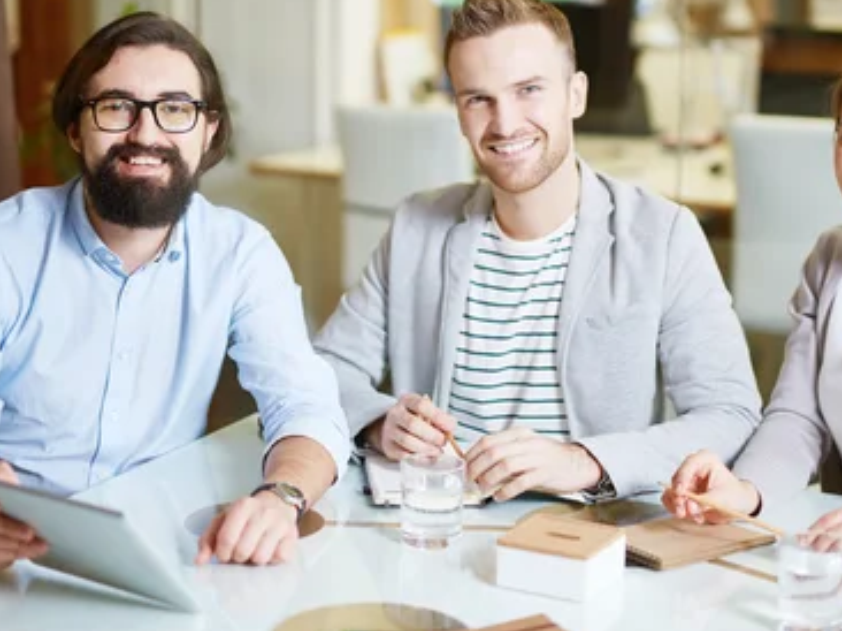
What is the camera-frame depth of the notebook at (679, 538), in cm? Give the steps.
Edges: (567, 507), (754, 549)
Physical span parallel to the image plane: about 21.6 cm
Span in pixels = sqrt((754 - 567)^2 + (549 - 507)^2) = 192 px
Focal length: about 1620 px
Depth = focal length * physical span / span in pixels = 1620 * 21.6 / 192 = 182.2 cm
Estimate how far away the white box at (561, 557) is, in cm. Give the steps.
Edges: (495, 544), (624, 569)
Physical span parallel to the image plane: about 13.6 cm
Span in pixels = sqrt((624 - 495)^2 + (569 - 544)^2) = 131 px
Depth = focal length * physical span / span in pixels = 1620 * 13.6 / 131 = 168.2 cm
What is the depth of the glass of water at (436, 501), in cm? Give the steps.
Edges: (432, 457), (432, 547)
Physical span parallel to the image plane: about 10.2 cm
Span in pixels = 547 - 457 = 90 px
Depth = focal length * physical span / span in pixels = 1620 * 10.2 / 90 = 183.6 cm
